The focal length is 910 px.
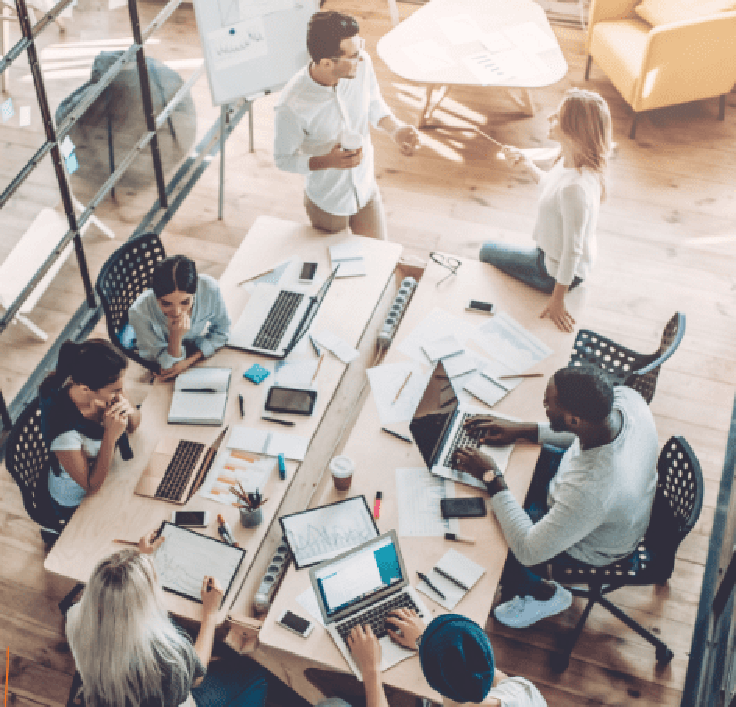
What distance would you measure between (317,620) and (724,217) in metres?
3.76

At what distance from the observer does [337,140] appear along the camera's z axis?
13.6ft

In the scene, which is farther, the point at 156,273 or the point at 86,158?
the point at 86,158

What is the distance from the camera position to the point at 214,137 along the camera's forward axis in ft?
19.0

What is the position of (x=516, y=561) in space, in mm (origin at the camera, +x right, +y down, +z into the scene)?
(545, 763, 3357)

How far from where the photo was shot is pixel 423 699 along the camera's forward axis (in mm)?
3055

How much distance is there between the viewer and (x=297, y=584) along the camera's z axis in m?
2.98

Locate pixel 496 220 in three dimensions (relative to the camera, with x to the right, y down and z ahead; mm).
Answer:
(752, -781, 5328)

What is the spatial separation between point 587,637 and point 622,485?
39.1 inches

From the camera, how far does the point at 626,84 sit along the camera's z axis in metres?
5.74

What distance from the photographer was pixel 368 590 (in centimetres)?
295

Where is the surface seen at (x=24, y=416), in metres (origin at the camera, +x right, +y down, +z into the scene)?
(-1.19, 0.22, 3.11)

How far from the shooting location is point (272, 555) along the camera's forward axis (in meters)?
3.28

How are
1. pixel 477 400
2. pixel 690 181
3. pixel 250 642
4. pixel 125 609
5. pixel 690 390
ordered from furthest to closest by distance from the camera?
pixel 690 181 → pixel 690 390 → pixel 477 400 → pixel 250 642 → pixel 125 609

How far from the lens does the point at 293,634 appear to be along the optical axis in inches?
113

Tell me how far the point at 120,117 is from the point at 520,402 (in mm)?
2686

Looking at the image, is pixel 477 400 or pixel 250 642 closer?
pixel 250 642

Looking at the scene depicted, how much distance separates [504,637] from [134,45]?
10.8 feet

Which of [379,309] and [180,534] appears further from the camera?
[379,309]

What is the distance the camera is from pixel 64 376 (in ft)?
10.1

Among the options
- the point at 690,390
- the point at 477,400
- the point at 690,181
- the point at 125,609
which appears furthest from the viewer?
the point at 690,181

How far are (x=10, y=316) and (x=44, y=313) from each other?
2.07 ft

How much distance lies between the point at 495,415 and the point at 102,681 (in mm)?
1721
